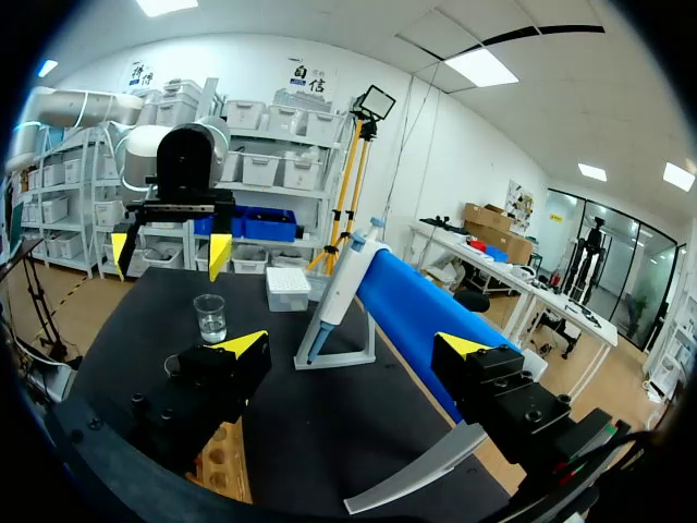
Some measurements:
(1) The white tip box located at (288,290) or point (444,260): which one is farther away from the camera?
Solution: point (444,260)
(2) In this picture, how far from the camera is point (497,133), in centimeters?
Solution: ~284.6cm
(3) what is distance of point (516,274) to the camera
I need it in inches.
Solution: ~54.3in
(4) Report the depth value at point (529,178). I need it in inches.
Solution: ~137.3in
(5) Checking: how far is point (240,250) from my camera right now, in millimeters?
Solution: ~1973mm
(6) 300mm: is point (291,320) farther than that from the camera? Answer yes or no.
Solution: yes
